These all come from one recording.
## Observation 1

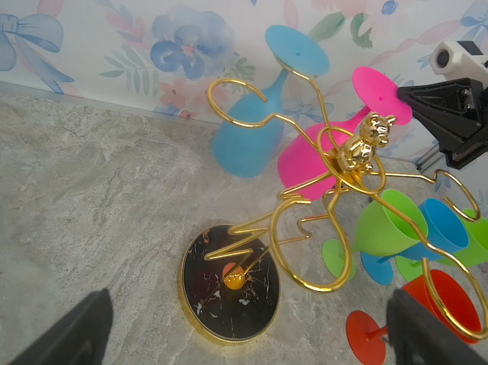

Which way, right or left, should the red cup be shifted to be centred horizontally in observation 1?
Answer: left
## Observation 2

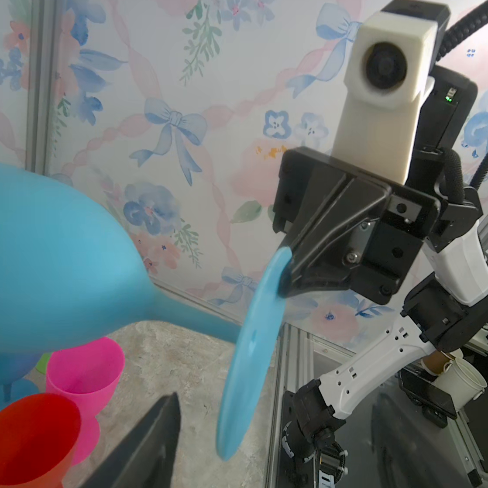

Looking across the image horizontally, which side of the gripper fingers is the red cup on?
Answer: left
